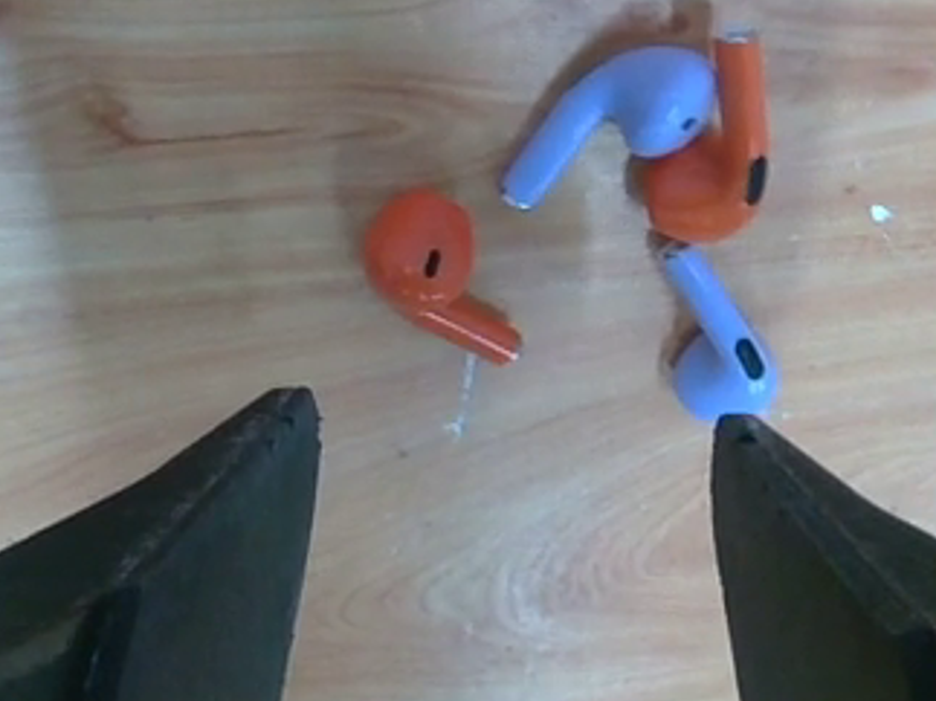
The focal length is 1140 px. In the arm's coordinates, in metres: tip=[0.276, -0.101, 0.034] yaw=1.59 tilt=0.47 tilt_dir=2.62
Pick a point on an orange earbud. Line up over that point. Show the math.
Orange earbud: pixel (418, 244)
Spot straight below the gripper: (471, 348)
Offset right in the image ≈ -0.009 m
Offset up in the image ≈ 0.019 m
Image right, in the arm's axes = (cos(yaw), sin(yaw)) = (cos(1.59), sin(1.59)) = (-0.019, 1.000)
Image up, in the arm's axes = (-sin(yaw), cos(yaw)) = (-1.000, -0.019)
Move = offset right × image right + offset up × image up = -0.009 × (-0.019, 1.000) + 0.019 × (-1.000, -0.019) = (-0.019, -0.009) m
New position = tip + move = (0.276, -0.101) + (-0.019, -0.009) = (0.257, -0.110) m
Length of the move = √((-0.019)² + (-0.009)²) = 0.021 m
Lined up already (within 0.02 m)? 0.021 ≥ 0.02, so no
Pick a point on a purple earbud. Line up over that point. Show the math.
Purple earbud: pixel (656, 94)
Spot straight below the gripper: (471, 348)
Offset right in the image ≈ 0.023 m
Offset up in the image ≈ 0.039 m
Image right, in the arm's axes = (cos(yaw), sin(yaw)) = (cos(1.59), sin(1.59)) = (-0.019, 1.000)
Image up, in the arm's axes = (-sin(yaw), cos(yaw)) = (-1.000, -0.019)
Move = offset right × image right + offset up × image up = 0.023 × (-0.019, 1.000) + 0.039 × (-1.000, -0.019) = (-0.039, 0.022) m
New position = tip + move = (0.276, -0.101) + (-0.039, 0.022) = (0.237, -0.079) m
Length of the move = √((-0.039)² + 0.022²) = 0.045 m
Lined up already (within 0.02 m)? 0.045 ≥ 0.02, so no
